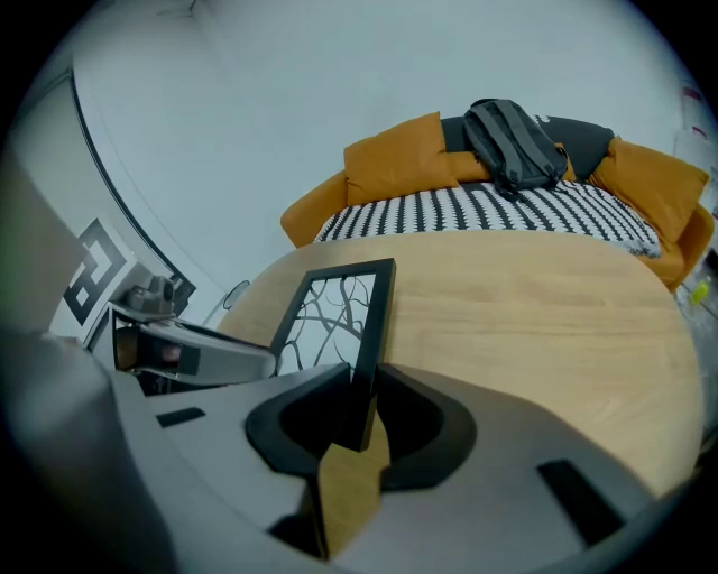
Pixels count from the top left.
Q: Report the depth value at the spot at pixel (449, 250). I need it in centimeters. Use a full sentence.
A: In this image, the depth of the spot at pixel (449, 250) is roughly 26.4 cm.
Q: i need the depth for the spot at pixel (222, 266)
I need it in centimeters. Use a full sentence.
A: The spot at pixel (222, 266) has a depth from the camera of 94.0 cm.
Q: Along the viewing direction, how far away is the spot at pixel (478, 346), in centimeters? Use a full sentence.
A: Looking through the camera, the spot at pixel (478, 346) is about 15.3 cm away.
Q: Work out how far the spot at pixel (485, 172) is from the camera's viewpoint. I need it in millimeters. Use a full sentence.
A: From the viewpoint of this photo, the spot at pixel (485, 172) is 513 mm away.
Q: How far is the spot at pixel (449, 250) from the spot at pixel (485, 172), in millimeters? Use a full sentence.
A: Measured in 3D, the distance from the spot at pixel (449, 250) to the spot at pixel (485, 172) is 579 mm.
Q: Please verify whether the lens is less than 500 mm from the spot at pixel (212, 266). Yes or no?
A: no
